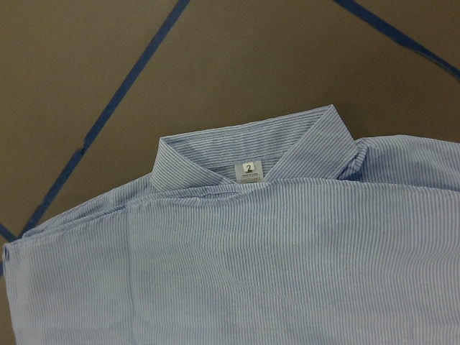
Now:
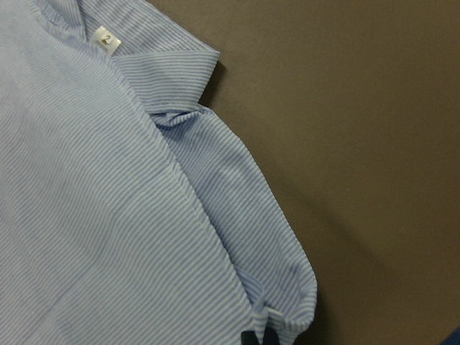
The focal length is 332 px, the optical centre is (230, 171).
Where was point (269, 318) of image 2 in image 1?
out of view
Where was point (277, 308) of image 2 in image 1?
out of view
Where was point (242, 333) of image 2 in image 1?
out of view
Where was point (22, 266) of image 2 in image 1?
out of view
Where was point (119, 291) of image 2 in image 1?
out of view
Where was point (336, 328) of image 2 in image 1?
out of view
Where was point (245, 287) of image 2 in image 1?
out of view
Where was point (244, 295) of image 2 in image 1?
out of view
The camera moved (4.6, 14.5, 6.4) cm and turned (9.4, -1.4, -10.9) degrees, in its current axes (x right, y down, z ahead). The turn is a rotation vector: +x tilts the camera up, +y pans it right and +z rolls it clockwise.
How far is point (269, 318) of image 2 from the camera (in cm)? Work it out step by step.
Match in image 1: out of view, so can't triangulate
Estimated depth: about 16.0 cm
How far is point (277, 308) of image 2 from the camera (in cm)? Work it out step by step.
Match in image 1: out of view, so can't triangulate
Estimated depth: about 18.8 cm
